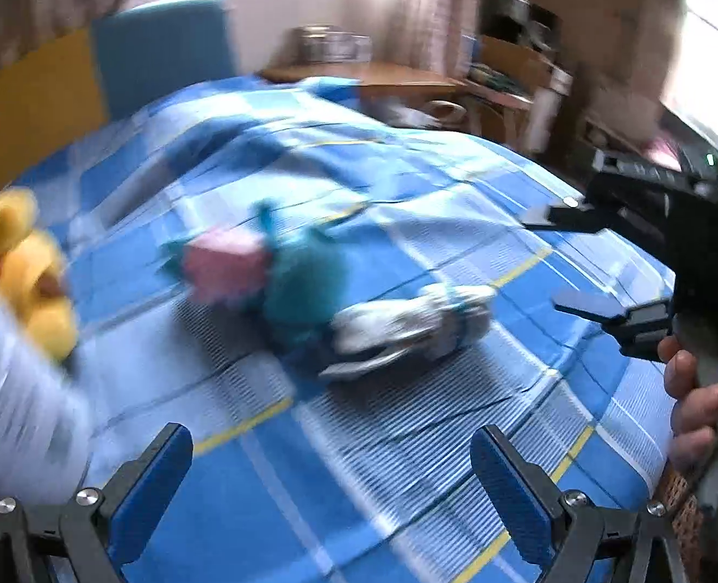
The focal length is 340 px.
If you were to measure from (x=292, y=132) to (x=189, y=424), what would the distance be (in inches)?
16.34

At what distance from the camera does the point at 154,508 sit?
0.066 m

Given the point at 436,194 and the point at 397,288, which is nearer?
the point at 397,288

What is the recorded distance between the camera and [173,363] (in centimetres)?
21.9

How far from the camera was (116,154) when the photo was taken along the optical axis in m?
0.469

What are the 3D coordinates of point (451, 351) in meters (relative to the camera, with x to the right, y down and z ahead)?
(0.072, 0.045, 0.247)

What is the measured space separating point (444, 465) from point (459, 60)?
1661 mm

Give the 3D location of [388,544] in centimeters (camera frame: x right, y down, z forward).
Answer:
(2.0, 13.9, 14.6)

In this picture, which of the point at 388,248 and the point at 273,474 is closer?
the point at 273,474

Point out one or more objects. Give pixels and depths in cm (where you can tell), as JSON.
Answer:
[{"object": "yellow bear plush", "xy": [29, 279]}, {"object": "teal band", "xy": [459, 312]}, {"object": "blue checked bedspread", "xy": [361, 491], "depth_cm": 17.0}]

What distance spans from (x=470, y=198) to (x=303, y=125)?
0.887ft

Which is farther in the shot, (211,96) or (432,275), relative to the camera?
(211,96)

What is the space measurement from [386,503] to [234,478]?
0.306 feet

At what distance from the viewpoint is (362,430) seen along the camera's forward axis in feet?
0.652

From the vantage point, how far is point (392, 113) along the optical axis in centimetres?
94.3

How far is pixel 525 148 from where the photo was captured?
1.760 m

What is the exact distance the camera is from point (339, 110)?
652 millimetres

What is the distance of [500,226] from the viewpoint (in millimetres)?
377
